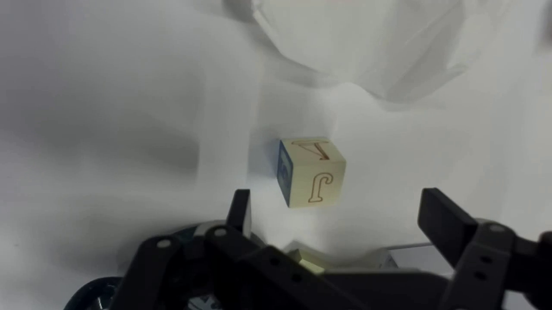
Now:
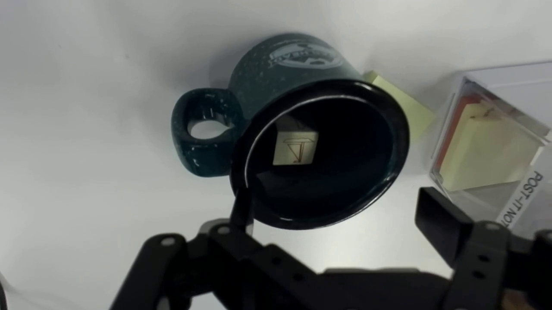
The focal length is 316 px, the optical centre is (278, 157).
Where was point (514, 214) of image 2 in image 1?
out of view
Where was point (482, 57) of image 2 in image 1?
[406, 236]
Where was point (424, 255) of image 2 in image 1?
out of view
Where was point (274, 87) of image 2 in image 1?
out of view
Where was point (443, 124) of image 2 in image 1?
hidden
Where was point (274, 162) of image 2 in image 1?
out of view
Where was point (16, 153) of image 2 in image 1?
out of view
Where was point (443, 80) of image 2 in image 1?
[369, 253]
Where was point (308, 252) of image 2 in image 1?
out of view
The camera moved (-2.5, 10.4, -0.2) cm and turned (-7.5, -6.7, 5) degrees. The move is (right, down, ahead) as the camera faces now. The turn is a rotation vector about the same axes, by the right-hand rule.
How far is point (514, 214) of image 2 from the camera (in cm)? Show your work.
Match in image 1: out of view, so can't triangulate
Depth ≈ 22.5 cm
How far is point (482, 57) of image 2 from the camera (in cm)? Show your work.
Match in image 1: (406, 236)
Lens distortion: small
Without the rotation = (406, 236) rotated by (7.5, 6.7, -5) degrees = (453, 183)
Shift in y = 183 - 57 = 126 px
Pixels from centre = 183 - 157 = 26 px
Depth = (focal length · move down - pixels from centre · move ahead) / shift = (316 · 10.4 - 26 · (-0.2)) / 126 = (3286.4 - (-5.2)) / 126 = 3291.6 / 126 = 26.1 cm
